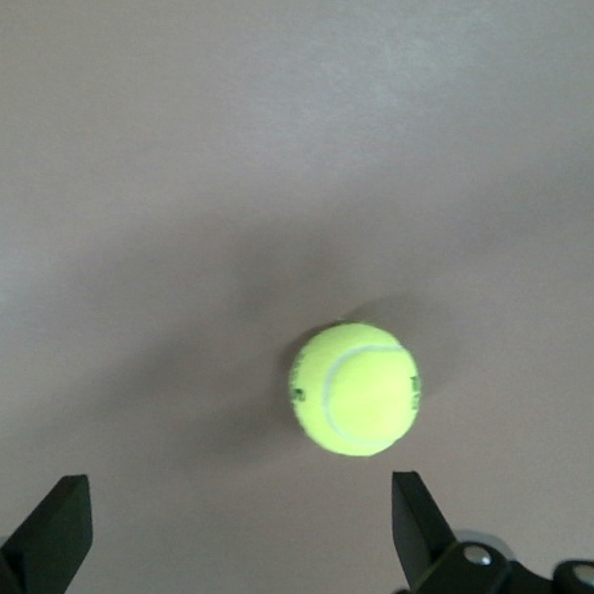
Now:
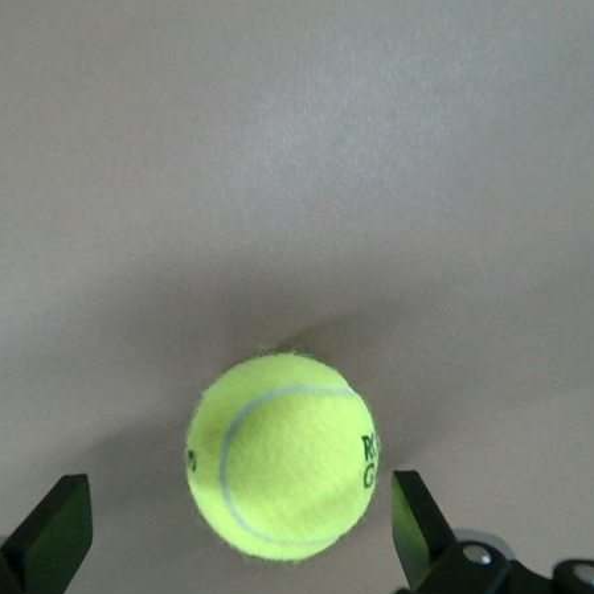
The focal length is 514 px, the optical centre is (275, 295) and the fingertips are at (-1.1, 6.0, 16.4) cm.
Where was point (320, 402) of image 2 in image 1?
[383, 356]
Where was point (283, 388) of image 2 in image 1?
[359, 347]
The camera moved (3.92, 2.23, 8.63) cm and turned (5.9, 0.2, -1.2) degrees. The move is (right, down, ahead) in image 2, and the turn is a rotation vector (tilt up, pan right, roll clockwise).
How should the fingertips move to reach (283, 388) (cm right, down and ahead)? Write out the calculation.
Match in image 1: (359, 347)
Lens distortion: small
With the camera's turn undone = (359, 347) rotated by (-5.9, -0.2, 1.2) degrees = (357, 403)
Parallax in x = 357 - 283 = 74 px
Pixels from centre = 357 - 275 = 82 px
Depth = (focal length · move right - pixels from centre · move ahead) / parallax = (514 · 3.92 - 82 · 8.63) / 74 = (2014.88 - 707.66) / 74 = 1307.22 / 74 = 17.7 cm
Right of the camera = (x - centre x) · depth / focal length = (283 - 275) · 17.7 / 514 = 0.3 cm
Down from the camera = (y - centre y) · depth / focal length = (388 - 295) · 17.7 / 514 = 3.2 cm
From the fingertips = (right, down, depth) - fingertips = (0.3, 3.2, 17.7) - (-1.1, 6.0, 16.4) = (1.4, -2.8, 1.3) cm
If I closed now, would that point be between the fingertips? no
